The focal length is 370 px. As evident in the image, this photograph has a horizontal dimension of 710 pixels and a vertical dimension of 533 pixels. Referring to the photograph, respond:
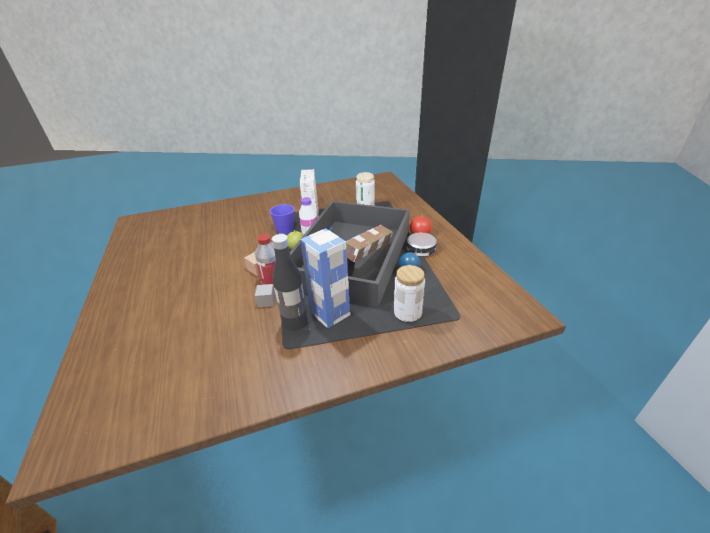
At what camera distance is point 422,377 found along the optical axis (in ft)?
2.477

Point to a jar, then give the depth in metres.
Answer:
[409,293], 0.794 metres

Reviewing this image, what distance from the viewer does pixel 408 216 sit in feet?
3.716

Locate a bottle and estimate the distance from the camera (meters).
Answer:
(265,258), 0.904 meters

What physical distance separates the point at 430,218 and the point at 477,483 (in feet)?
3.281

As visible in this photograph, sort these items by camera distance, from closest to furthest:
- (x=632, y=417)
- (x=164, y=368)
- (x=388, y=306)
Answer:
(x=164, y=368) → (x=388, y=306) → (x=632, y=417)

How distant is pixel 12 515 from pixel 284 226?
1212 mm

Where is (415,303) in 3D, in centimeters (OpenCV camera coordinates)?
(13.5, 8.2, 81.3)

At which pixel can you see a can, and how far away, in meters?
(422, 244), 1.049 meters

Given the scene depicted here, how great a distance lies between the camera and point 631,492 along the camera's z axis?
132.6 cm

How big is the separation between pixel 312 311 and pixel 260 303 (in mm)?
137

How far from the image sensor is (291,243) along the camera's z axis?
1074mm

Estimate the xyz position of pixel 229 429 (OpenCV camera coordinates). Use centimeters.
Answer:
(-22.4, 29.1, 65.5)

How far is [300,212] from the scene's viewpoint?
1.095 meters

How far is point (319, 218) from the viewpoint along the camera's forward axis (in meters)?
1.114

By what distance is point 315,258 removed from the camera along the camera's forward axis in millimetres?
744

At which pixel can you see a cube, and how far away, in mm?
(264, 296), 893 mm

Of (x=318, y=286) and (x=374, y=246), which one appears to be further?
(x=374, y=246)

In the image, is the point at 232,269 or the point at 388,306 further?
the point at 232,269

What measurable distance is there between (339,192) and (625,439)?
1.520 meters

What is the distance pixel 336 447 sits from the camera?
4.908 feet
